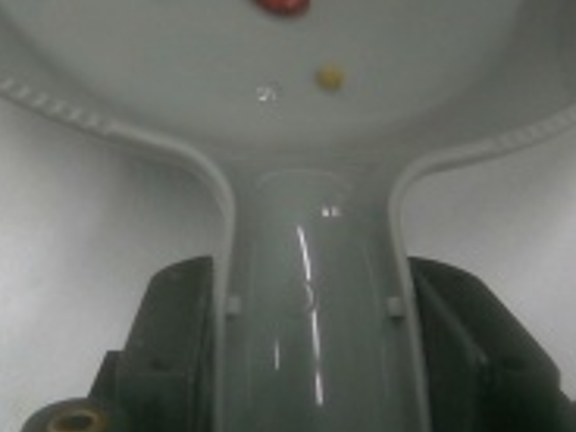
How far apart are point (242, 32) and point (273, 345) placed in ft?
0.339

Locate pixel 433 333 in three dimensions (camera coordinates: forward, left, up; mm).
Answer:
(86, -18, -15)

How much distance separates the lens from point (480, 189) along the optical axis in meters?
0.171

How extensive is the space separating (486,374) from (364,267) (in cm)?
2.3

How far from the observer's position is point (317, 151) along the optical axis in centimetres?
14.9

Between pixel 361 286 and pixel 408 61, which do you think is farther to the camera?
pixel 408 61

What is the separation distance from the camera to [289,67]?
0.166 m

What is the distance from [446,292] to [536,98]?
0.237 feet

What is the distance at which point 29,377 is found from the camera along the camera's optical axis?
0.416 feet

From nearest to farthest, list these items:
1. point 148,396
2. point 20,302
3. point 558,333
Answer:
point 148,396, point 20,302, point 558,333

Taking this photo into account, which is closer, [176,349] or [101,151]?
[176,349]

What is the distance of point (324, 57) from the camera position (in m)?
0.168

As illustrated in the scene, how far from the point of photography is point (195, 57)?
162 millimetres

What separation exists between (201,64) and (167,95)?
0.013 m

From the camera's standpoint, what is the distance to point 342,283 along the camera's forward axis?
0.089 m

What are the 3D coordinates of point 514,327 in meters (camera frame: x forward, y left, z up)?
(0.083, -0.027, -0.013)

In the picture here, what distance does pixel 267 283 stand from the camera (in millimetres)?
89

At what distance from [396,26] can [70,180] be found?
0.089 metres

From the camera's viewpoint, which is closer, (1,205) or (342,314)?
(342,314)

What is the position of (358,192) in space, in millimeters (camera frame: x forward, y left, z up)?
(98, -10, 3)

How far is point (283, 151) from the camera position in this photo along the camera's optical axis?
15.0 centimetres

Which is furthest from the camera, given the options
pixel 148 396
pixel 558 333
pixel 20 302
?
pixel 558 333
